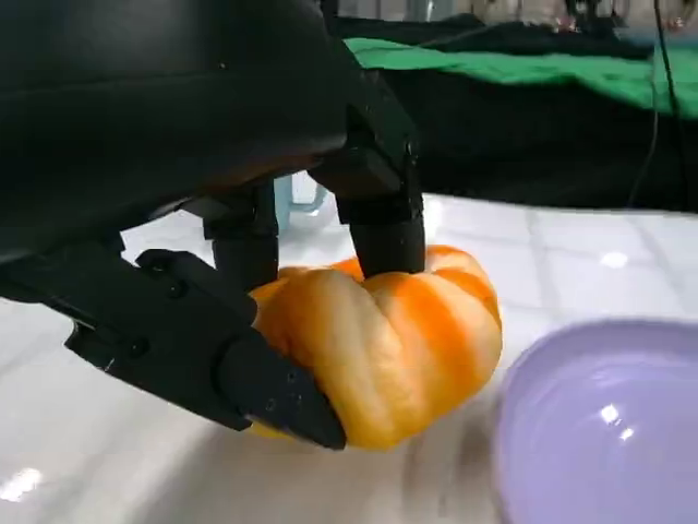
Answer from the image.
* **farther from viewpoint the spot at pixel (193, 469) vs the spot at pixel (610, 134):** the spot at pixel (610, 134)
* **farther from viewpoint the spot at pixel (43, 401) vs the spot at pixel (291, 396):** the spot at pixel (43, 401)
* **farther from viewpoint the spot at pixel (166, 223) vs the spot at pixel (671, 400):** the spot at pixel (166, 223)
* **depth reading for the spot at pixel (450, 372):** 4.8 inches
